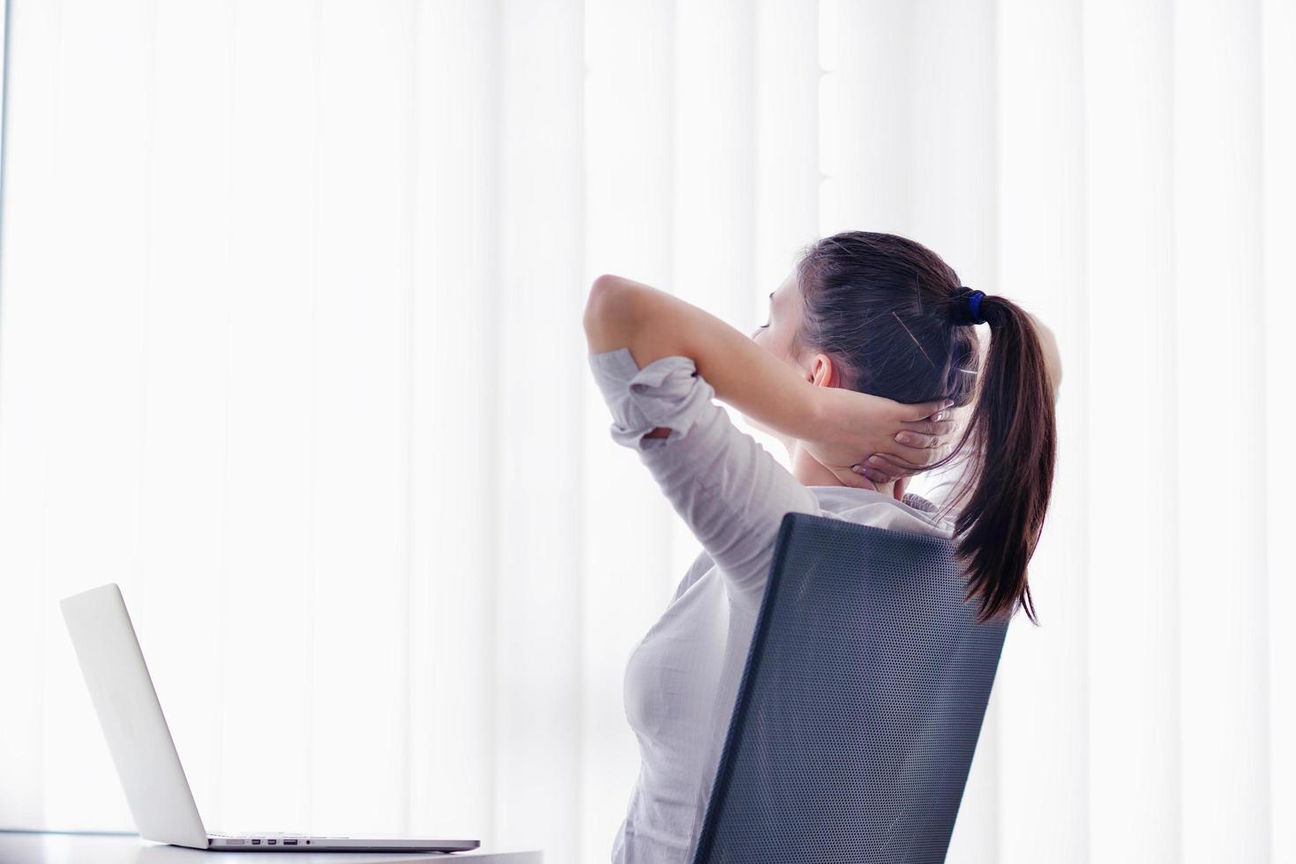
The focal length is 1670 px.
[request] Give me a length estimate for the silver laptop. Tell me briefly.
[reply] Maybe 42 centimetres.
